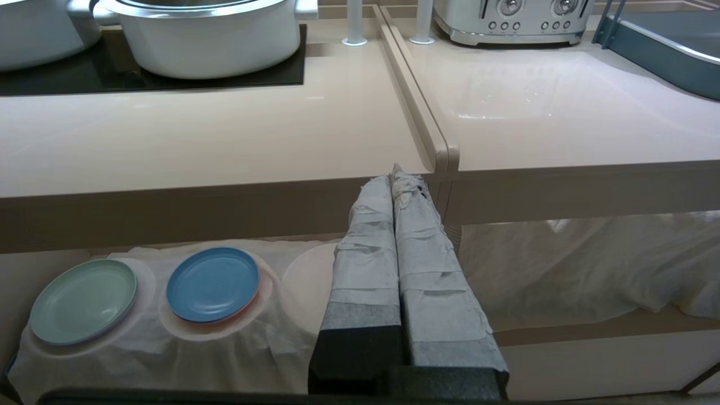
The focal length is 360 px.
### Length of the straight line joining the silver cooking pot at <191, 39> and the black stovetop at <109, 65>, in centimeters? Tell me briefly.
Roughly 24.4 cm.

